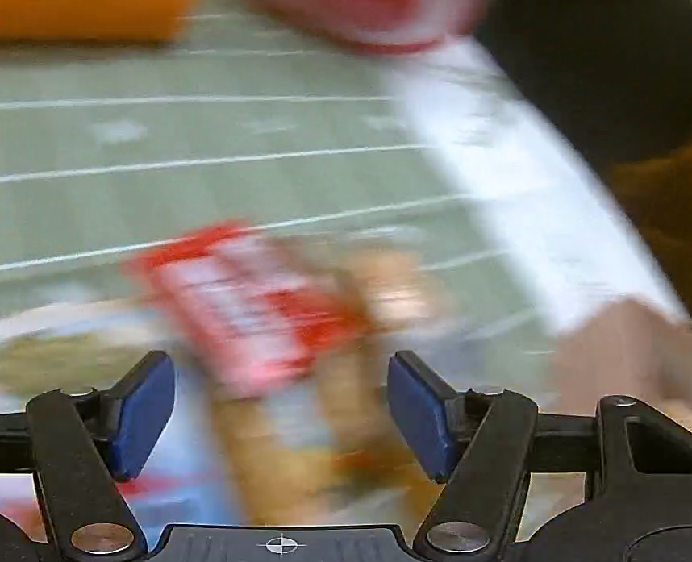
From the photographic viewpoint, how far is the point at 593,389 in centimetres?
31.0

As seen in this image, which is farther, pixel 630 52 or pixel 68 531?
pixel 630 52

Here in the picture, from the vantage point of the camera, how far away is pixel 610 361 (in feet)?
1.009

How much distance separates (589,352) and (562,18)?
6.758 feet

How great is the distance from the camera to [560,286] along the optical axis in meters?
0.406

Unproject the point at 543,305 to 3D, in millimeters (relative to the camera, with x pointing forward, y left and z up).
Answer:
(386, -131, -18)

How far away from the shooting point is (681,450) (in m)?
0.078

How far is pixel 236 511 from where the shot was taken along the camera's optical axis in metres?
0.190

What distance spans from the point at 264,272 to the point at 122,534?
0.603 ft

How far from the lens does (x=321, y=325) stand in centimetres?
23.8

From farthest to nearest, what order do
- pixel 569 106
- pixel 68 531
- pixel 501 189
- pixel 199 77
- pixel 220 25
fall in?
1. pixel 569 106
2. pixel 501 189
3. pixel 220 25
4. pixel 199 77
5. pixel 68 531

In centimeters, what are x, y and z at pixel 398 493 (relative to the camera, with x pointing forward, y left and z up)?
(25.6, -2.5, -9.4)

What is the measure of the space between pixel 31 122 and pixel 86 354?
0.147 metres

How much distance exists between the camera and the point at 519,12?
212.6cm

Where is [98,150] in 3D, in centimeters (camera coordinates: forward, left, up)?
(28.2, 12.5, 6.5)

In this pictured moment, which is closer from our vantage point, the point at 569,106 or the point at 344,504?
the point at 344,504

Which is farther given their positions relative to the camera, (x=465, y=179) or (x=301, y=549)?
(x=465, y=179)

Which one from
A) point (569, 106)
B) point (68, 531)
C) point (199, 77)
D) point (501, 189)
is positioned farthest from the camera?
point (569, 106)

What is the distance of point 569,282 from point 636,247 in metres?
0.129

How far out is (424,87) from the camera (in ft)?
1.577

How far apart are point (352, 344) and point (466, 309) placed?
12.3 centimetres

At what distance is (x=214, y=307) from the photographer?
0.713 feet

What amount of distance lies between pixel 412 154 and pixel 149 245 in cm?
21.4
